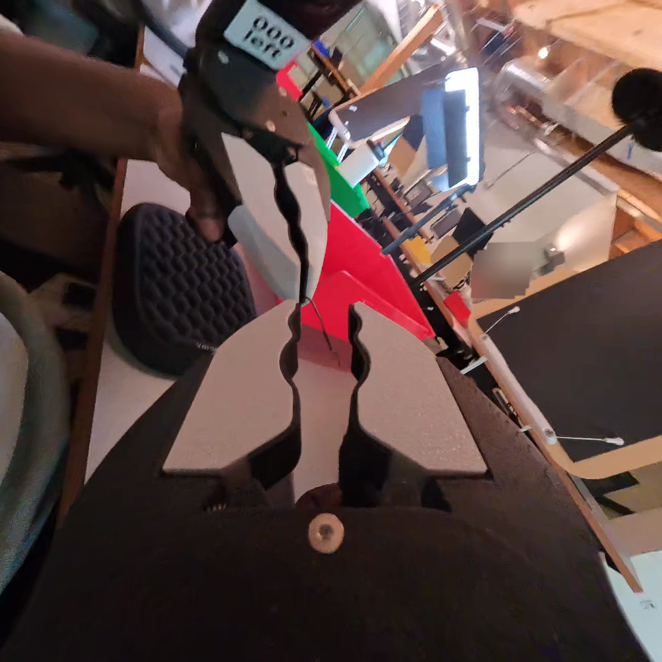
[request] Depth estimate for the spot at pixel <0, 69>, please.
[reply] 182 millimeters
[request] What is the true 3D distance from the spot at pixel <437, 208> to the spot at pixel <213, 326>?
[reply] 974 millimeters
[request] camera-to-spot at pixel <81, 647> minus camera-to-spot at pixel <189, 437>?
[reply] -31 millimeters
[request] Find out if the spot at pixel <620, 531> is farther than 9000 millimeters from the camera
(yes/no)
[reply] no
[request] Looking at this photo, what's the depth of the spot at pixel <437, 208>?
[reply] 1013 millimeters
